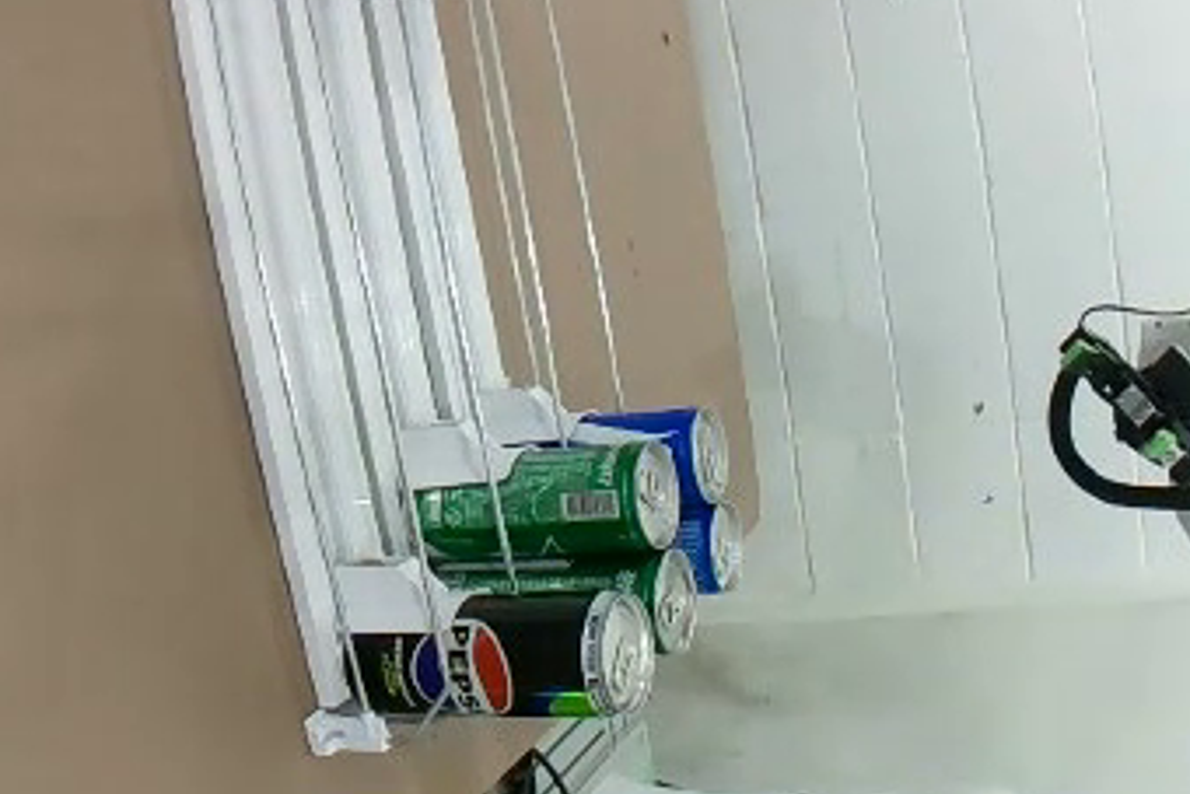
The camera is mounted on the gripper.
If this image were split down the middle into two tiles, which tile would lack the part of the rack seen at (320, 82), right or left? Return JSON. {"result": "right"}
Pushing it away from the image centre, which direction does the rack seen at (320, 82) go: left or right? Return JSON. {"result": "left"}
